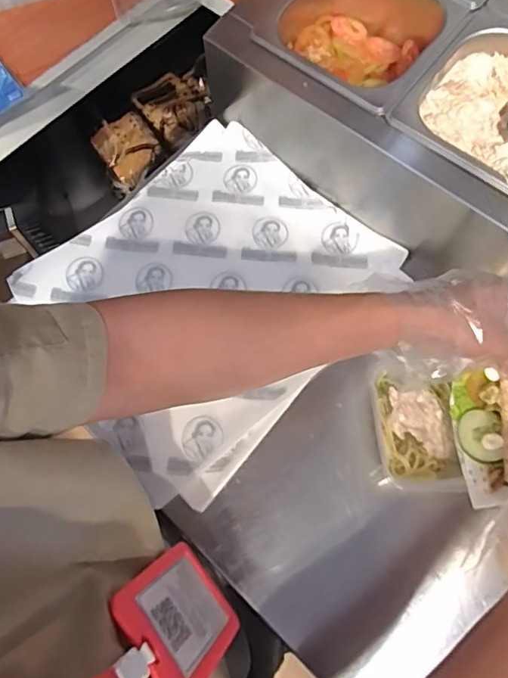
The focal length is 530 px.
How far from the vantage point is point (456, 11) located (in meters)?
0.51

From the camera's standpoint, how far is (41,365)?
27.7 centimetres

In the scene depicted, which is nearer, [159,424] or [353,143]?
[159,424]

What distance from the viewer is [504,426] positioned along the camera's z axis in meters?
0.48

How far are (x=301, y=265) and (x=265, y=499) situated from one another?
9.75 inches

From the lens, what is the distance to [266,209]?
0.63 metres

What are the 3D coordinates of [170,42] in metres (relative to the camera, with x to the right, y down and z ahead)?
(-0.158, -0.562, 0.922)

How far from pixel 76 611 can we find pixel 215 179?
0.48 metres

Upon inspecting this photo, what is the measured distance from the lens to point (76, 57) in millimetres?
640

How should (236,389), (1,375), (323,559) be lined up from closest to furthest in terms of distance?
1. (1,375)
2. (236,389)
3. (323,559)

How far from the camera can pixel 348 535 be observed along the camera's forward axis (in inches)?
21.15

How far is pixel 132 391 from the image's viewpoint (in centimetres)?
34.3

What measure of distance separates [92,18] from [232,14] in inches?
8.41

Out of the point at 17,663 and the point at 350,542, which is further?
the point at 350,542

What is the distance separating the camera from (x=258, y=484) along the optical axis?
0.56 metres

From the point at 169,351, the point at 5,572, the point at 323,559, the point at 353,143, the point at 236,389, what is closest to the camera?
the point at 5,572

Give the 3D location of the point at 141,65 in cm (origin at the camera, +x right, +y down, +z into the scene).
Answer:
(-21.9, -53.5, 95.4)

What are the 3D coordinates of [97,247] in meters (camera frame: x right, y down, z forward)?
(-0.188, -0.112, 0.617)

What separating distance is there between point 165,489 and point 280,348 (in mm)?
236

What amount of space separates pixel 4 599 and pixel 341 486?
35.0cm

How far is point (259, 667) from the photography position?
748mm

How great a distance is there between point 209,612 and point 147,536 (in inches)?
2.59

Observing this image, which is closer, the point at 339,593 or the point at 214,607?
the point at 214,607
